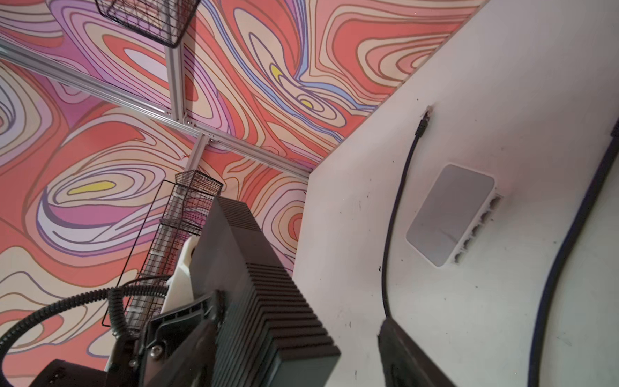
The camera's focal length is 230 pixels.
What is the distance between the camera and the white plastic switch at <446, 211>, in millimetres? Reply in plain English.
From the lens, the white plastic switch at <446, 211> is about 271 mm away.
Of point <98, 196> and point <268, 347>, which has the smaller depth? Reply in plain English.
Of point <98, 196> and point <268, 347>, the lower depth value goes to point <268, 347>.
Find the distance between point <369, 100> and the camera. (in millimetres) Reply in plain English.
Point <369, 100> lies at roughly 566 mm from the camera.
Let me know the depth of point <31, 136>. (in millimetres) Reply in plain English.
The range from the camera to point <31, 136> is 557 mm.
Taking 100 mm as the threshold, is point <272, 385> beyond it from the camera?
no
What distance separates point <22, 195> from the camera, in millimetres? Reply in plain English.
Point <22, 195> lies at roughly 515 mm from the camera.
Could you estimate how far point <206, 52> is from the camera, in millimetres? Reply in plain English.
The estimated depth of point <206, 52> from the camera is 531 mm.
